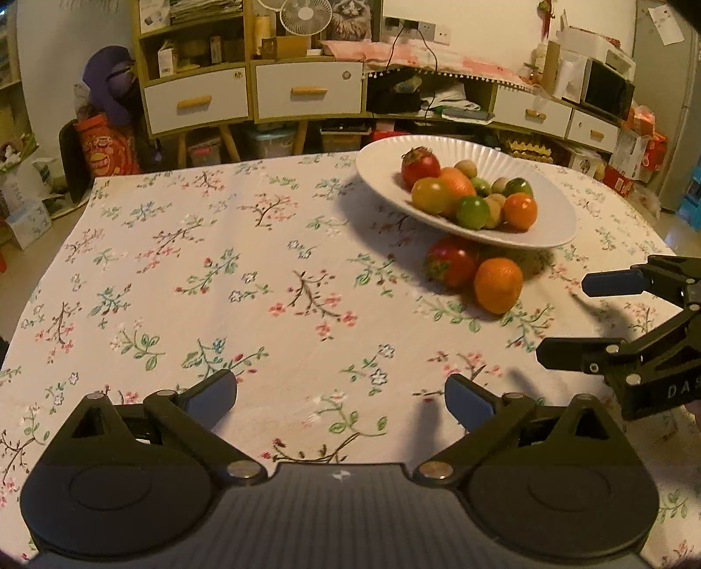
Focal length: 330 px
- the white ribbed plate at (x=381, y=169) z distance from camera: 282 mm
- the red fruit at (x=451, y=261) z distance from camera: 202 mm
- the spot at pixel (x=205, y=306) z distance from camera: 199 mm
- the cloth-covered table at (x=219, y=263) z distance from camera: 229 mm
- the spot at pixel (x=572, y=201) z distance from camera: 334 mm
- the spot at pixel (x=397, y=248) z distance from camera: 244 mm
